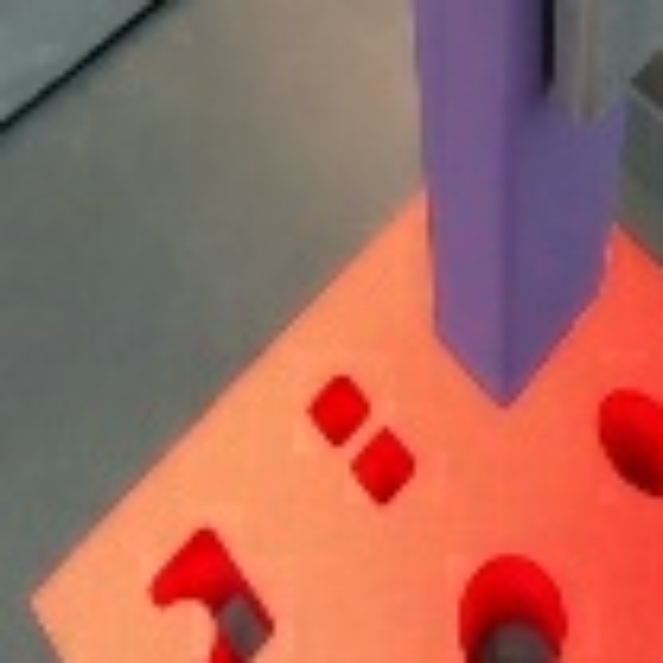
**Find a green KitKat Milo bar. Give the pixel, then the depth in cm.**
Not visible

**Can the camera see the block right now?**
Yes

**The bar seen at (x=513, y=124) — depth? Round it.**
14 centimeters

